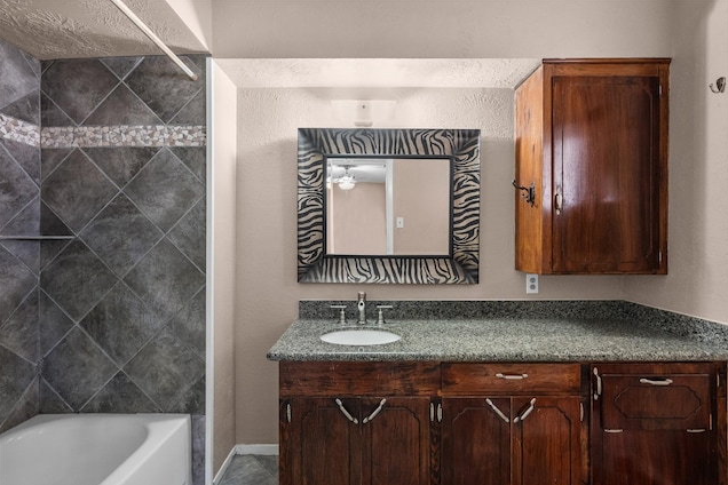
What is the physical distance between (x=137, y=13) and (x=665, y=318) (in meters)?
2.71

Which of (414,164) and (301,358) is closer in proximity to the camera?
(301,358)

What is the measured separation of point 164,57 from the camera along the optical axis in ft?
6.74

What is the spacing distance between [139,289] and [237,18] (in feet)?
4.61

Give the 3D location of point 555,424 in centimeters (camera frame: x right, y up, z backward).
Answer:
(79, -76, -176)

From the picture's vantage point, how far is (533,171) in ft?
7.04

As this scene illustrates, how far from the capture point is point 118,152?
2061 mm

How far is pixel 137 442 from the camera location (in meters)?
1.94

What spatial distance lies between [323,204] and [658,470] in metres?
1.98

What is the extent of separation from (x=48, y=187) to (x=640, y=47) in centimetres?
295

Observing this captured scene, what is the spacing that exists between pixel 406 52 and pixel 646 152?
1.24 m

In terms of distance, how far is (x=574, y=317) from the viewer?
2.41 metres

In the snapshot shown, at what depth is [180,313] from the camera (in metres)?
2.06

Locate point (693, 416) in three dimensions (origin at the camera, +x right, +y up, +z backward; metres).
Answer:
(1.35, -0.72, -1.75)

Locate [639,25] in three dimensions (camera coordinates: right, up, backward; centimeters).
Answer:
(133, 105, -205)

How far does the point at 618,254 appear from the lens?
2.04 metres

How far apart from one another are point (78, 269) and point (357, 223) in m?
1.42

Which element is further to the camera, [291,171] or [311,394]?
[291,171]

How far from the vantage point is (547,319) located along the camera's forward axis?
2398mm

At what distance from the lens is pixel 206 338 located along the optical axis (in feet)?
6.76

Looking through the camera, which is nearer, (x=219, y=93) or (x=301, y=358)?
(x=301, y=358)
